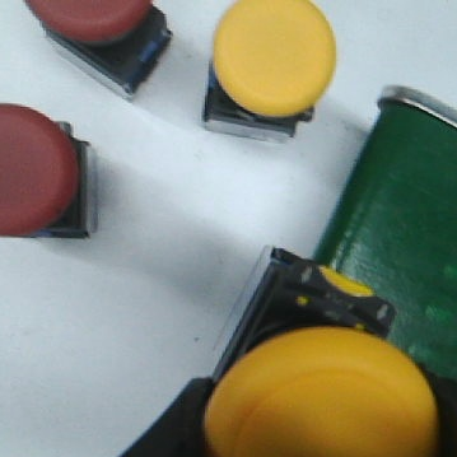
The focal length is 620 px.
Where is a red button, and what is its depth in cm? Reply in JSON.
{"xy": [3, 164], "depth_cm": 17.7}
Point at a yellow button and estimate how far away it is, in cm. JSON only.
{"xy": [274, 45], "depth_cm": 19.0}
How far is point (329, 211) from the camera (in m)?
0.272
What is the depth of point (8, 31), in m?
0.246
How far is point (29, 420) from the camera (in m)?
0.252
